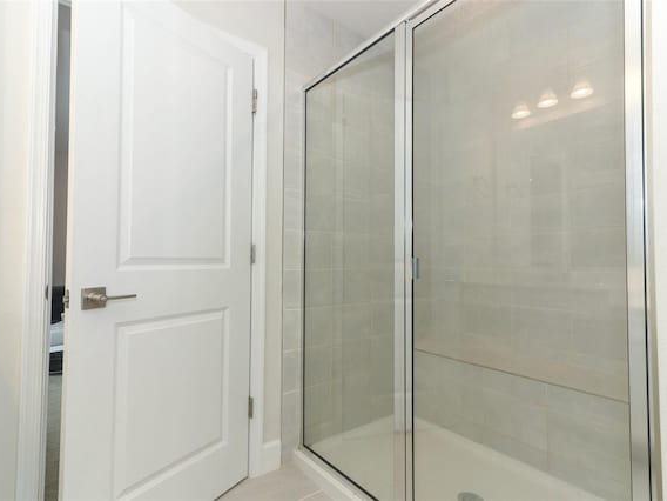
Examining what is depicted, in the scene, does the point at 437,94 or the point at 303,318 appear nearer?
the point at 437,94

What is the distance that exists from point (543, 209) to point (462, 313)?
1.84 ft

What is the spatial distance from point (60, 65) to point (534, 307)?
3013mm

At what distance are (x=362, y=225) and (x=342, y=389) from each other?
817 millimetres

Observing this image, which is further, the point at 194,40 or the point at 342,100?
the point at 342,100

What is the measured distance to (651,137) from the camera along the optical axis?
31.4 inches

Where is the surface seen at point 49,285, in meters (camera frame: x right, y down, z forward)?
(-0.99, 0.12, 1.33)

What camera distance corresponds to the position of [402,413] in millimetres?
1509

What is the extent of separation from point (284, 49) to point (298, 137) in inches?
17.4

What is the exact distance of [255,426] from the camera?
69.7 inches

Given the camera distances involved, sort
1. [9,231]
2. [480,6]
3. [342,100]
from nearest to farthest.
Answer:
[9,231] → [480,6] → [342,100]

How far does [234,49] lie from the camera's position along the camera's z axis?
1.71 m

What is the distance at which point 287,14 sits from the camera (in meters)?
1.95

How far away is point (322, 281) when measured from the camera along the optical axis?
76.0 inches

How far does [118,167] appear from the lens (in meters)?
1.33

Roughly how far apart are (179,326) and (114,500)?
0.60m

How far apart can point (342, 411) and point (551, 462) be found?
2.97ft

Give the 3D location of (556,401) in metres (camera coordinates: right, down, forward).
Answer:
(0.91, 0.62, 1.51)

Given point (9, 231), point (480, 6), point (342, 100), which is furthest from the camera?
point (342, 100)

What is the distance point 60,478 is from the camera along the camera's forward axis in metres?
1.18

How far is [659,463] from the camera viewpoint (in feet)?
2.47

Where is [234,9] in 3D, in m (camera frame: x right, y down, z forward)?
(-0.46, -1.11, 1.74)

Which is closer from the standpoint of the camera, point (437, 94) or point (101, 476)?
point (101, 476)
